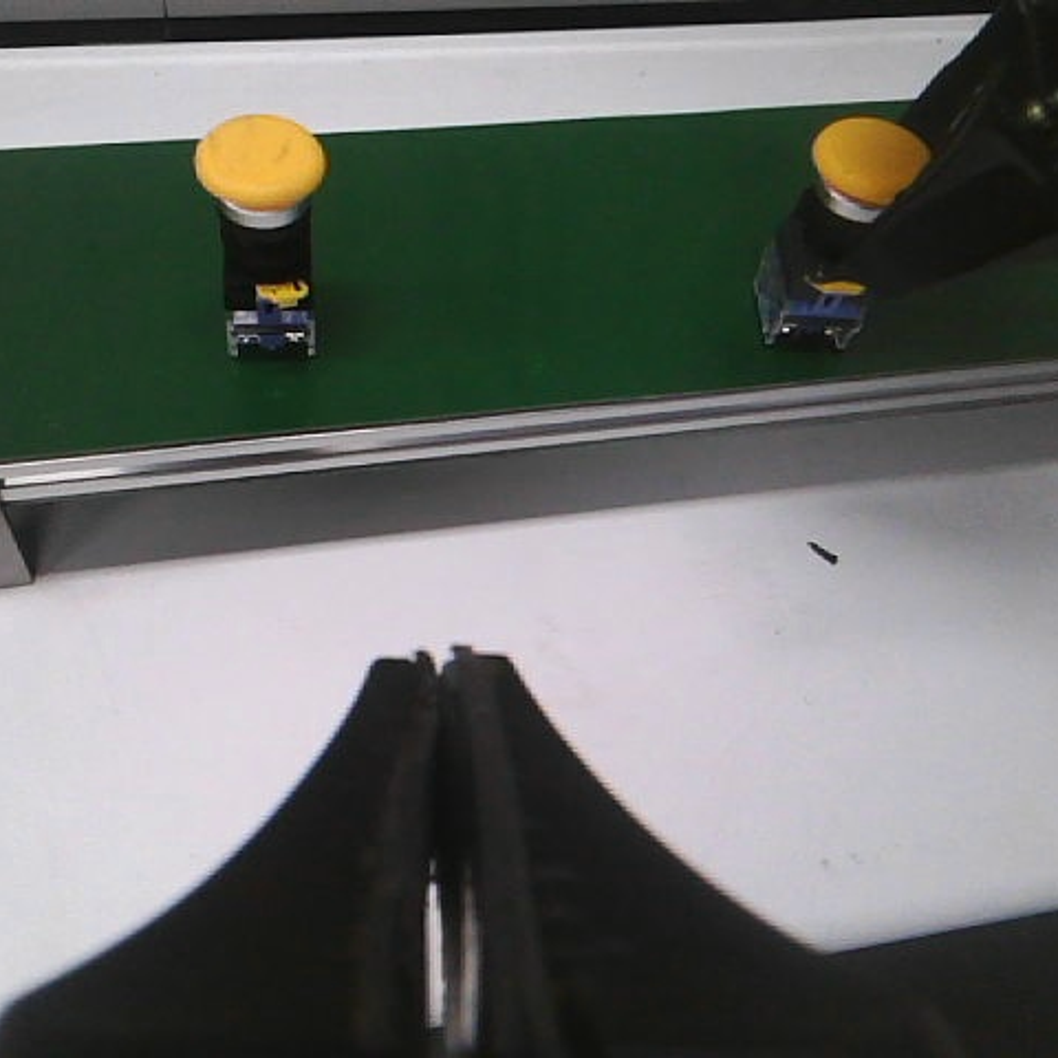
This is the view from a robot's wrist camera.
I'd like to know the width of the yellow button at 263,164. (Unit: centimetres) 3.7cm
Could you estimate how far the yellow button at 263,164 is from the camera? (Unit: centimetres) 30.8cm
